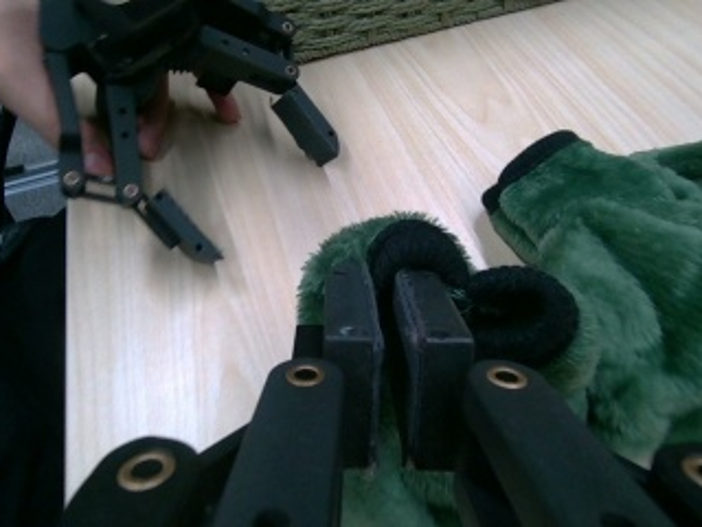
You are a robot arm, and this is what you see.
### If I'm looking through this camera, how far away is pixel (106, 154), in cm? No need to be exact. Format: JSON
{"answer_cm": 21}

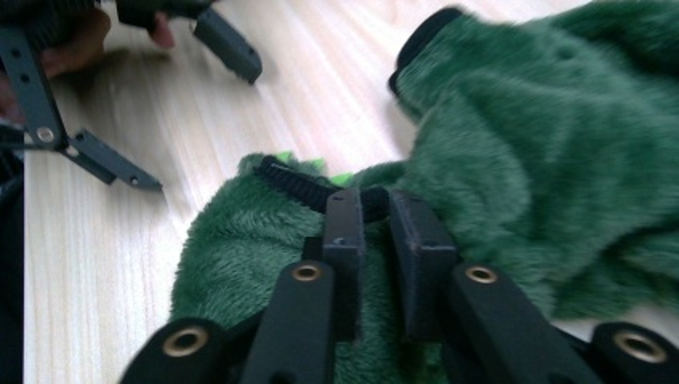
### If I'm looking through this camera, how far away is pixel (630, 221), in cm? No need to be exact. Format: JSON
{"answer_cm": 11}

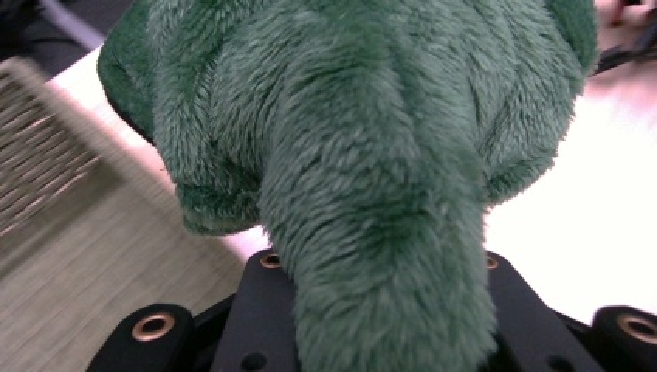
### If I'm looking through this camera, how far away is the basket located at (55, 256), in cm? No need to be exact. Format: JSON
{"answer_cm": 28}

